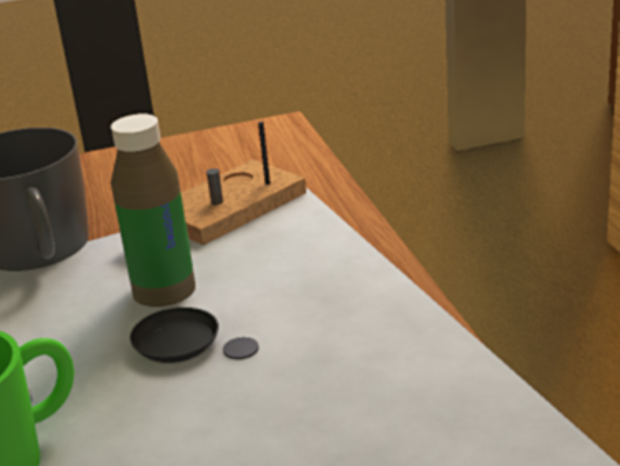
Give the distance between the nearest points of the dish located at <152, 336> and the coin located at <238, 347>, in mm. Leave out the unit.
7
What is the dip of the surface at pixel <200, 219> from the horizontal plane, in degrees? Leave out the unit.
1
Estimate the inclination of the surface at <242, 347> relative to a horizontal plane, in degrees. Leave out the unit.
0
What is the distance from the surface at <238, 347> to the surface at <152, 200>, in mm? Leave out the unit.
111
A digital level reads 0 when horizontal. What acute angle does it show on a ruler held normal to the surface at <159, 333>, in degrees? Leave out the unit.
89
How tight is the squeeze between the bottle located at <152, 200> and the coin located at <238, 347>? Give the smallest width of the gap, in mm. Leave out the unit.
66
